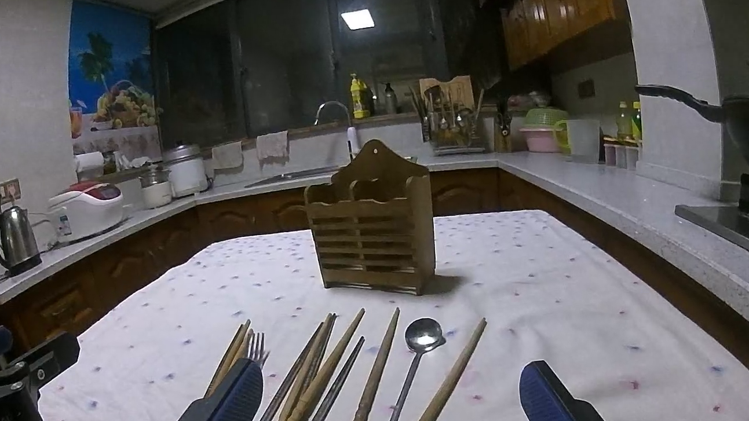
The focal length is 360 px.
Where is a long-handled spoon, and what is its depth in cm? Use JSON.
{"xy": [416, 359], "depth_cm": 30.1}
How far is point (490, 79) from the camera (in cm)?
186.6
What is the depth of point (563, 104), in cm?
171.3
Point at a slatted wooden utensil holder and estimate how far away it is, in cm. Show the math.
Position in the image: (373, 238)
Opposite edges: (312, 236), (433, 209)
Size in the image = √((433 - 312)² + (236 - 209)²) = 124 px
Actual size ≈ 15.8 cm
Distance from the camera = focal length × actual size / size in the image = 360 × 15.8 / 124 = 45.9 cm
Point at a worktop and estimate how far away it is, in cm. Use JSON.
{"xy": [555, 273], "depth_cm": 41.7}
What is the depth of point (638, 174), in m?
0.812
